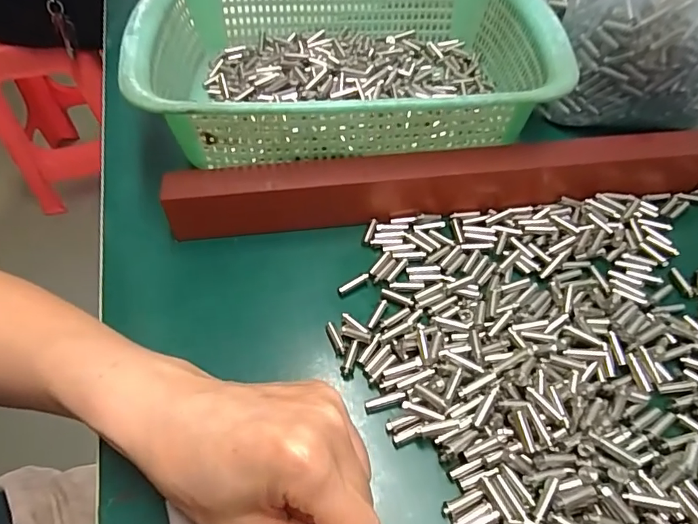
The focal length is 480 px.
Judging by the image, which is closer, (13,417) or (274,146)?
(274,146)

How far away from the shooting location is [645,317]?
0.270 meters

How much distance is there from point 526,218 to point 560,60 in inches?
4.12

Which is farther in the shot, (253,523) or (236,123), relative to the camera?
(236,123)

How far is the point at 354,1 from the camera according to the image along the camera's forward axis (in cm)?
44.8

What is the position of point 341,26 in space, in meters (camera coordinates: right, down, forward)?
(-0.006, -0.219, 0.460)

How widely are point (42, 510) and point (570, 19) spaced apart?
553 mm

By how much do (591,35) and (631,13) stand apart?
0.087 feet

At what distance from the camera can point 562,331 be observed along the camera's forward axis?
26.5 cm

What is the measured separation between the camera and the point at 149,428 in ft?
0.614

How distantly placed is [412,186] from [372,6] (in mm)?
229

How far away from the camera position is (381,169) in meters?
0.312

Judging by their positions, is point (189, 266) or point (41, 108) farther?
point (41, 108)

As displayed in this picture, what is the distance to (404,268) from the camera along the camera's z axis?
302 mm

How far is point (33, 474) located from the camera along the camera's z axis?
422mm

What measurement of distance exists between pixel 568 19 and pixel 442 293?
240 mm

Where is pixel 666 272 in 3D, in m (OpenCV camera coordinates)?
(0.197, 0.007, 0.296)

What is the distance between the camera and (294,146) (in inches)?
12.97

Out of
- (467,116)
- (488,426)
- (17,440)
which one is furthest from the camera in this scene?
(17,440)

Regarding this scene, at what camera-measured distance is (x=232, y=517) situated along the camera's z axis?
17.4 centimetres

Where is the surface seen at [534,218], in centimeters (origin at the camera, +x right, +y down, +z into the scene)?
(12.4, -2.9, 32.2)

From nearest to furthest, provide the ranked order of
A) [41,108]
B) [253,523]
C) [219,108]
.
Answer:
[253,523], [219,108], [41,108]

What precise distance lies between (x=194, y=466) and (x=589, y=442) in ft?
0.572
